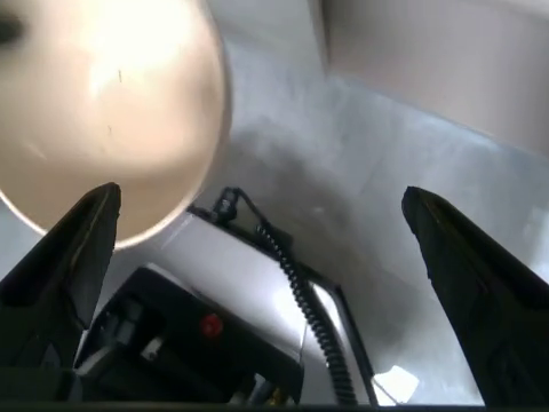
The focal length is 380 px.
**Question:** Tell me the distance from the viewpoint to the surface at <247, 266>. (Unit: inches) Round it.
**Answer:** Estimated at 18 inches.

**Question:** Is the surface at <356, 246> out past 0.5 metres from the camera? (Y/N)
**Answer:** Y

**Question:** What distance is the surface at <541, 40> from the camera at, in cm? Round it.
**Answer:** Roughly 49 centimetres from the viewpoint.

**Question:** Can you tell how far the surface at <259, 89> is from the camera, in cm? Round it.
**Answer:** Approximately 70 centimetres.

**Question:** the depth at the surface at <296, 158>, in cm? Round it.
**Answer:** It's 70 centimetres away.

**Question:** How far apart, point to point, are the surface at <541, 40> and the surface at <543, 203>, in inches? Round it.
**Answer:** Somewhere around 10 inches.

